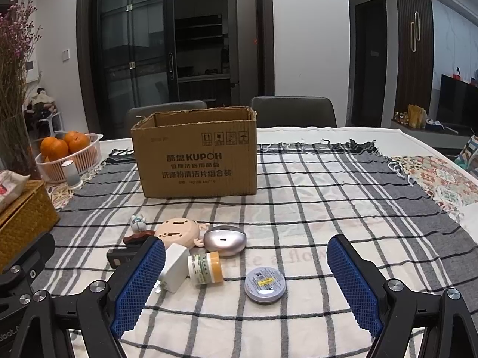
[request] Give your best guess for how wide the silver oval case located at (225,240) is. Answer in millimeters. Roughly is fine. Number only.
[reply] 61
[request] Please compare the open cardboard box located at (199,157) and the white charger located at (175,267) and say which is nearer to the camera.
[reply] white charger
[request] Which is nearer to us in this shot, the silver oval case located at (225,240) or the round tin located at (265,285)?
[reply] round tin
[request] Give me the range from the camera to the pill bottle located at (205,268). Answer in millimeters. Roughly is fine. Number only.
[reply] 257
